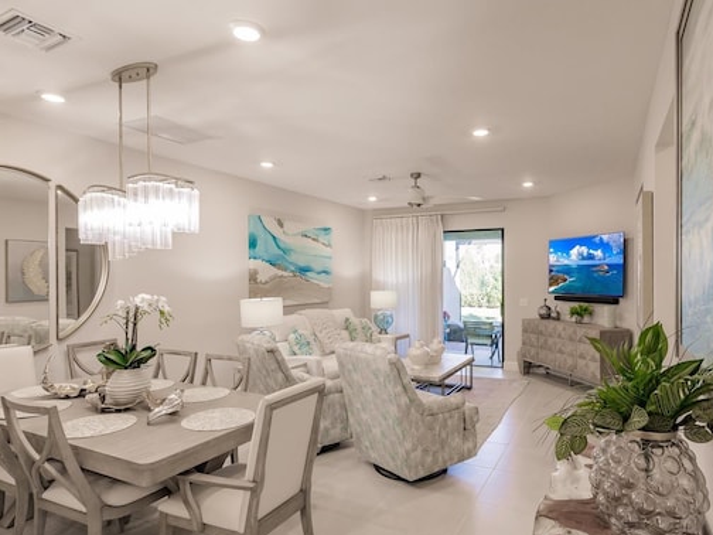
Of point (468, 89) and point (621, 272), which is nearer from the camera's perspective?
point (468, 89)

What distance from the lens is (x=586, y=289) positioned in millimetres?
6016

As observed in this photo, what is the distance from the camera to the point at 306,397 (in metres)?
2.10

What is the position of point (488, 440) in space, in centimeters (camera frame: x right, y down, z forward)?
(120, 158, 419)

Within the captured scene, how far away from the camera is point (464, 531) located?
2.66 metres

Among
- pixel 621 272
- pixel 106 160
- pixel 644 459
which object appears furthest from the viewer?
pixel 621 272

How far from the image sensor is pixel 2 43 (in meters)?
2.47

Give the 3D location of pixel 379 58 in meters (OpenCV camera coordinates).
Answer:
(0.13, -1.15, 2.60)

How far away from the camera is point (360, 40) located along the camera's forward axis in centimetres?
240

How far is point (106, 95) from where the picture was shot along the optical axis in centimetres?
314

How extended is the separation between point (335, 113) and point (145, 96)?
51.1 inches

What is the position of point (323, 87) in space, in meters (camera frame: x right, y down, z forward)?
(-0.21, -1.14, 2.98)

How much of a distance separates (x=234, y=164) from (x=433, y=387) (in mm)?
3661

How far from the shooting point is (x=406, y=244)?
7.86 m

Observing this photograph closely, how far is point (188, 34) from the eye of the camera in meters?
2.36

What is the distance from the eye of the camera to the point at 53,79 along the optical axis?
2903mm

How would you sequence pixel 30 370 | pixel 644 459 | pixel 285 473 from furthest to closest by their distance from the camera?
pixel 30 370 → pixel 285 473 → pixel 644 459

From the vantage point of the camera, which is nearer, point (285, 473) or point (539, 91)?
point (285, 473)

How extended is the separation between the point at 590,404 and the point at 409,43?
2.01 metres

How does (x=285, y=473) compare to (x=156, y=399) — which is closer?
(x=285, y=473)

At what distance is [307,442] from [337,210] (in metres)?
5.65

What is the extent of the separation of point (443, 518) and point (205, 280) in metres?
3.41

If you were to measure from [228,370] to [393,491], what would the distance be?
8.61 ft
